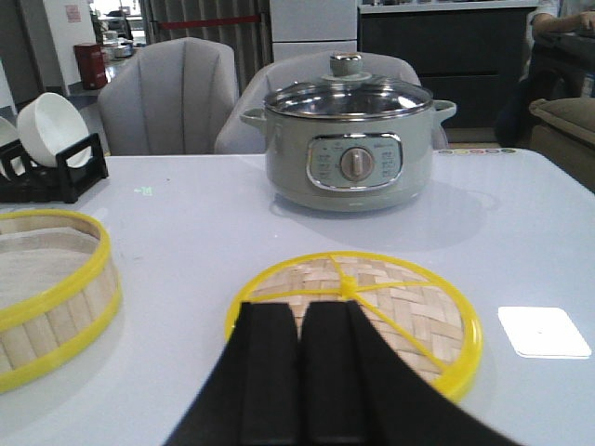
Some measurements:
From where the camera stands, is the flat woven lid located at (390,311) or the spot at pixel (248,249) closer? the flat woven lid located at (390,311)
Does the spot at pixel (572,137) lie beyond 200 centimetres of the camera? no
